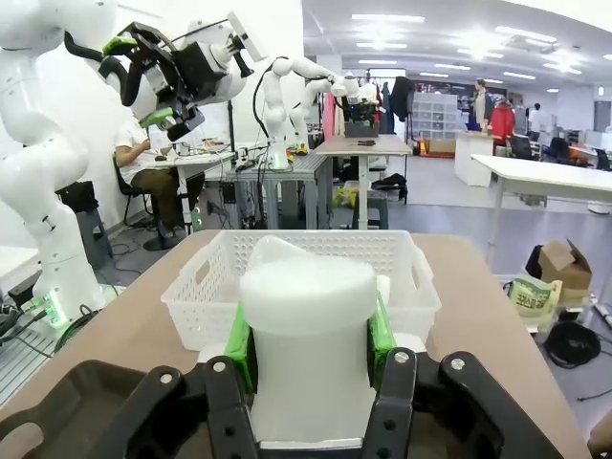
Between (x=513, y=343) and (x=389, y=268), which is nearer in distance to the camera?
(x=513, y=343)

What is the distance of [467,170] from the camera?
490.5cm

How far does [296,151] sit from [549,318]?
2085 millimetres

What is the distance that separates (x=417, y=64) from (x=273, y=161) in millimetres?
5045

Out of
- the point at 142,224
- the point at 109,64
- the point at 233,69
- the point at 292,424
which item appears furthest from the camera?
the point at 142,224

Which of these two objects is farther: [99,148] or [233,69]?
[99,148]

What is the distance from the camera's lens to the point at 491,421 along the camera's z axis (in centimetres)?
6.9

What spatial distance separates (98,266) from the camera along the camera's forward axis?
2557 millimetres

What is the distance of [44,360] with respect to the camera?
19.85 inches

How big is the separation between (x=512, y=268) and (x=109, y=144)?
381.7 centimetres

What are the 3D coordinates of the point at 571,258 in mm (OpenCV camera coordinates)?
(1466, 111, 1527)

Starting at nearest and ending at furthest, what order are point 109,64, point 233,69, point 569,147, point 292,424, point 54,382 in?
1. point 292,424
2. point 54,382
3. point 233,69
4. point 109,64
5. point 569,147

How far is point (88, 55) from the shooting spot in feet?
1.54

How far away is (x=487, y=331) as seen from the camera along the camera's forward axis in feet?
1.25

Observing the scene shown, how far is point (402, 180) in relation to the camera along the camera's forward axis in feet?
13.26

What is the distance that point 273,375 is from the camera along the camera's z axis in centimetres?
11.7

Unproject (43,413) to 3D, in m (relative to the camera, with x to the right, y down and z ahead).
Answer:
(-0.254, 0.168, 0.232)

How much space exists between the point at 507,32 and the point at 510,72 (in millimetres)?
1188

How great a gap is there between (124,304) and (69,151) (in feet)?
1.18

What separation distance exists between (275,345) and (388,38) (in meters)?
6.36

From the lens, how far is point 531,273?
1771 millimetres

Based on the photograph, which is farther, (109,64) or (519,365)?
(109,64)

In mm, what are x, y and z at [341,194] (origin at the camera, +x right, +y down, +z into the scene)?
(385, -491, 3824)
